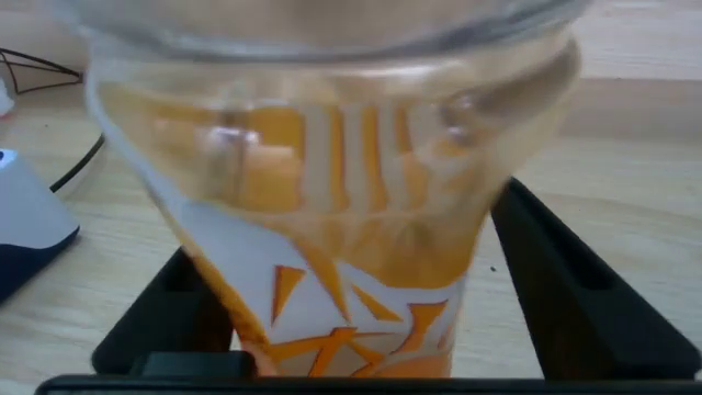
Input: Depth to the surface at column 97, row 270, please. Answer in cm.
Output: Around 23.0 cm.
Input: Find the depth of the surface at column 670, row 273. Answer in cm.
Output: Looks like 20.2 cm.
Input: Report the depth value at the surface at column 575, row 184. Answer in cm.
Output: Its depth is about 26.2 cm.
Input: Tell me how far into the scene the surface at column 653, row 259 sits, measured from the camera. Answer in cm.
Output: I'd say 21.0 cm.
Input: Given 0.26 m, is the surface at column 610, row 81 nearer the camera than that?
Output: Nope
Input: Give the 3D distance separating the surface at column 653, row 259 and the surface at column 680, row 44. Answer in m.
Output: I'd say 0.274 m.
